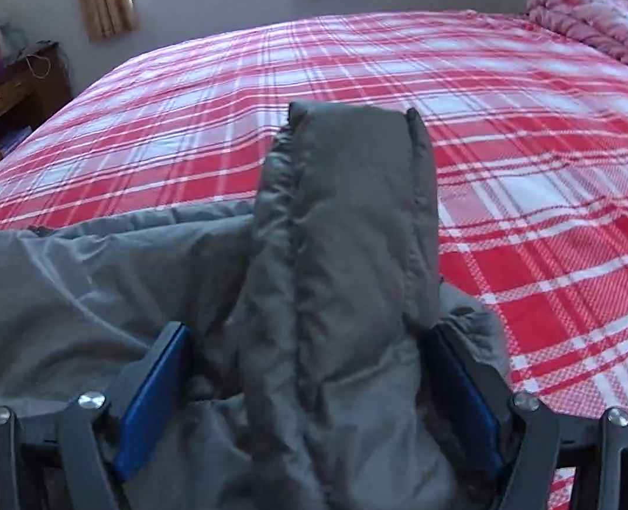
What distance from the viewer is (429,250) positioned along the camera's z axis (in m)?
0.116

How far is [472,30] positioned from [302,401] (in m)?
0.884

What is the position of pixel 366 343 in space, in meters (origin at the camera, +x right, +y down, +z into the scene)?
(0.016, 0.026, 0.105)

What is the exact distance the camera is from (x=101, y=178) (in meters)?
0.318

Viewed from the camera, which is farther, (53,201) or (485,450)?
(53,201)

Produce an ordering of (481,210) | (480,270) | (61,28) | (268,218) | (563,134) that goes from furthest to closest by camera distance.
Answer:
1. (61,28)
2. (563,134)
3. (481,210)
4. (480,270)
5. (268,218)

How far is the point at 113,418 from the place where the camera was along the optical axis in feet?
0.222

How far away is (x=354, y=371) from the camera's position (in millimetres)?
102

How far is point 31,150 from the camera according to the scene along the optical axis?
45.8 centimetres

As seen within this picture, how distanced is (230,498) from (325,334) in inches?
2.51

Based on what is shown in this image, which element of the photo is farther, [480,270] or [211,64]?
[211,64]

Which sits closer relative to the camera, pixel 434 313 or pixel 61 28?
pixel 434 313

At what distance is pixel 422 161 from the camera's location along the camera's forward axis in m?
0.124

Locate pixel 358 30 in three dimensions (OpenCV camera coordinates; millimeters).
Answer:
(105, -510, 705)

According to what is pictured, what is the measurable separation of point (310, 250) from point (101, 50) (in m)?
2.280

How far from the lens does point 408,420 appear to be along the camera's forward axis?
0.095 metres

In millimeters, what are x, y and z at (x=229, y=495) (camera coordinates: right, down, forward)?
(-26, 78, 95)

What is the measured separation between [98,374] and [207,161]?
0.221m

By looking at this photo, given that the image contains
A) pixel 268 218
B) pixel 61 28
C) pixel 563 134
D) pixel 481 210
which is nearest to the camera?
pixel 268 218

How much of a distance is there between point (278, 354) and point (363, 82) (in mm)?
395

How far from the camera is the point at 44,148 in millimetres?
443

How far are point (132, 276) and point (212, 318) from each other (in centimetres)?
4.5

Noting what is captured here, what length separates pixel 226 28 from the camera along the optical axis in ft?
5.360
